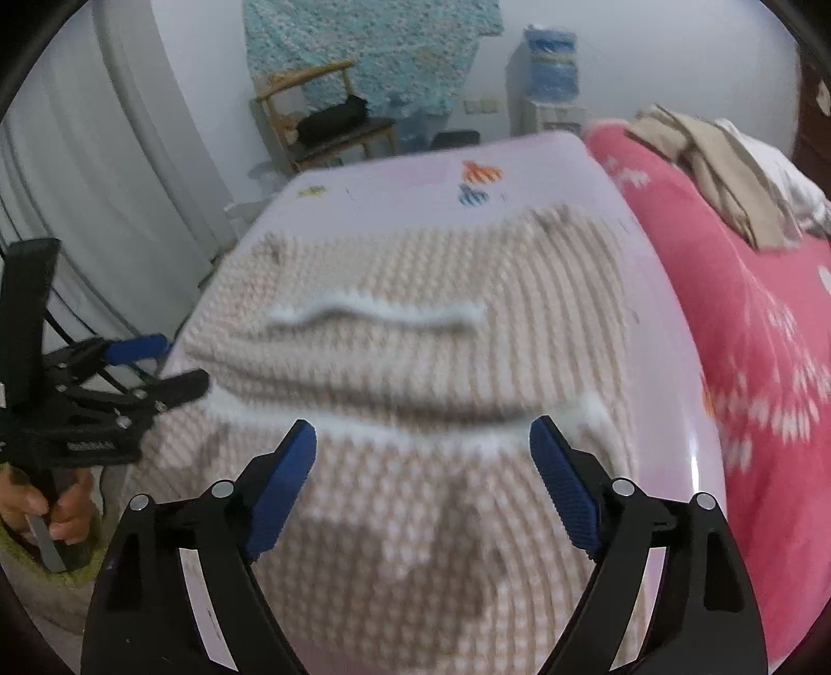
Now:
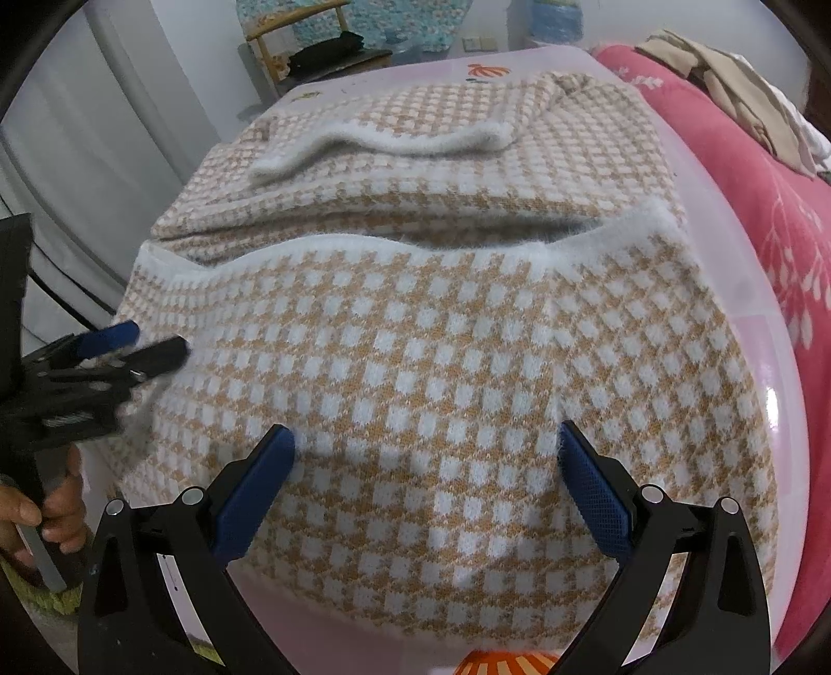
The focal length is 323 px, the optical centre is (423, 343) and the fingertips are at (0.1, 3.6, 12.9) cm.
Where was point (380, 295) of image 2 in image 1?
[376, 474]
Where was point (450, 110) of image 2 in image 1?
[436, 270]
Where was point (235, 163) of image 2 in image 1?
[251, 289]
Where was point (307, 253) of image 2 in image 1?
[325, 434]
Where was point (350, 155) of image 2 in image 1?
[351, 322]
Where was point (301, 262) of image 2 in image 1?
[321, 440]
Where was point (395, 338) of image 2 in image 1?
[388, 501]
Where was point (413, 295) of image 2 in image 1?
[400, 475]
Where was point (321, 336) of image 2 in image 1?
[338, 498]
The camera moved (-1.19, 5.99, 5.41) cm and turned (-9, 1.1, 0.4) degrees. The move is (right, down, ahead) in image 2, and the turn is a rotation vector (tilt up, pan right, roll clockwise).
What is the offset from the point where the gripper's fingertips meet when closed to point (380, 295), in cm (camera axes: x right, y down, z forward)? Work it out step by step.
In image 1: (376, 474)
Lens distortion: too large to triangulate
Estimated depth ≈ 11.5 cm
Right of the camera = (x − centre x) × depth / focal length = (380 − 423) × 11.5 / 323 = -1.5 cm
Down from the camera = (y − centre y) × depth / focal length = (295 − 343) × 11.5 / 323 = -1.7 cm
From the fingertips = (right, down, depth) − fingertips = (-1.5, -1.7, 11.5) − (0.1, 3.6, 12.9) = (-1.6, -5.3, -1.4) cm
Would the fingertips close on that exact spot? no
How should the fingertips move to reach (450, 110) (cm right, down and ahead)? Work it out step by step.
In image 1: (436, 270)
Lens distortion: too large to triangulate
Estimated depth ≈ 16.7 cm
Right of the camera ≈ 1.7 cm
Down from the camera ≈ -15.0 cm
From the fingertips = (right, down, depth) − fingertips = (1.7, -15.0, 16.7) − (0.1, 3.6, 12.9) = (1.6, -18.6, 3.8) cm
Would the fingertips close on that exact spot? no
